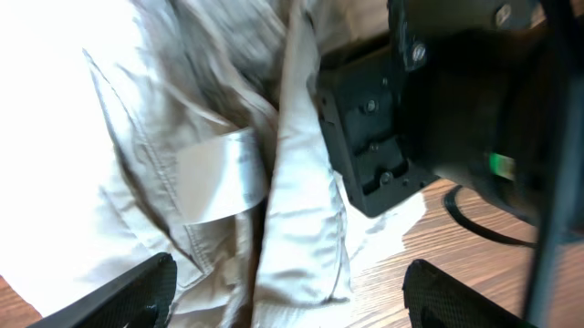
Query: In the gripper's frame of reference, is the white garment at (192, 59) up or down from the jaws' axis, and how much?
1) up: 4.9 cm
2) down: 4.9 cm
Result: 1
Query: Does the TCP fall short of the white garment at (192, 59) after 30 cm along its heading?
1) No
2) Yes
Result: 1
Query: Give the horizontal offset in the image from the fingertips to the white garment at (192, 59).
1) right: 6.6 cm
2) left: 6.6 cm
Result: 2
